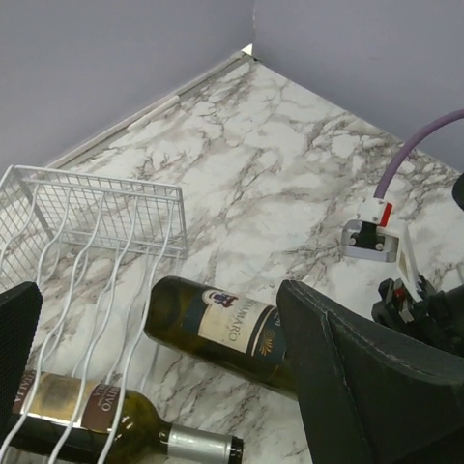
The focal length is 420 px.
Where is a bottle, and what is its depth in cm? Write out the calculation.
Pixel: (213, 324)
Opposite edges: (215, 364), (243, 298)
Apparent size = sqrt((243 - 215)^2 + (364 - 298)^2) = 72 px
Real size ≈ 6.6 cm
Depth = focal length * real size / apparent size = 420 * 6.6 / 72 = 38.5 cm
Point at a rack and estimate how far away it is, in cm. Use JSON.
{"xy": [136, 219], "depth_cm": 60.8}
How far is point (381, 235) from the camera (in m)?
0.311
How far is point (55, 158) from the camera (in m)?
0.696
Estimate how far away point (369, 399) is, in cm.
8.2
